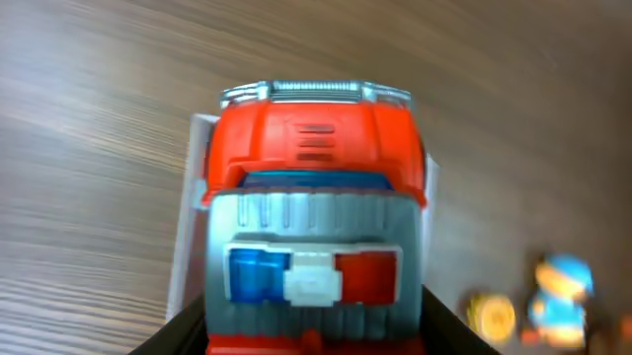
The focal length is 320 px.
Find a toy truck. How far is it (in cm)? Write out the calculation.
Pixel: (314, 197)
Opposite edges: (209, 217), (420, 216)
Apparent span = sqrt((420 - 209)**2 + (217 - 216)**2) = 211 px
True span ~ 4.3 cm
Depth = focal length * true span / apparent span = 320 * 4.3 / 211 = 6.5 cm
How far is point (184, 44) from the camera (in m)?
0.302
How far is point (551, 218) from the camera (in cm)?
43.2
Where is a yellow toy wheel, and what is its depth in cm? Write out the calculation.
Pixel: (490, 310)
Opposite edges: (468, 319), (514, 319)
Apparent span = 514 - 468 = 46 px
True span ~ 5.5 cm
Depth = focal length * true span / apparent span = 320 * 5.5 / 46 = 38.3 cm
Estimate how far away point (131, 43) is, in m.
0.289
